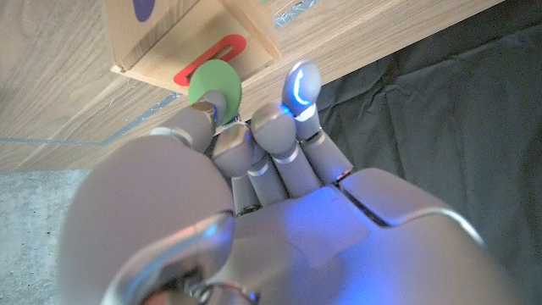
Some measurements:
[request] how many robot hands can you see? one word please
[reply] one
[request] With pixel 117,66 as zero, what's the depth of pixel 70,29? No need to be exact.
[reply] about 58 millimetres
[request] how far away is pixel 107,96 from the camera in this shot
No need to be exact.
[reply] about 276 millimetres
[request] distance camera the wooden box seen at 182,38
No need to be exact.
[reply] about 114 millimetres
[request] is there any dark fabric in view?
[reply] yes, there's a dark, wrinkled cloth on the right side.
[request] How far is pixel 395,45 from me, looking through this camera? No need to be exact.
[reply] about 390 millimetres
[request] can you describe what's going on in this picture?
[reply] a grey robot hand is holding a round green disc next to a wooden box that has a red-rimmed slot. the box sits on a light wood surface, and there's dark cloth off to the right. some blue light is glowing on the hand's palm and one fingertip.
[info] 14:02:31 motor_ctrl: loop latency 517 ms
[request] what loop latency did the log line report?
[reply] 517 ms
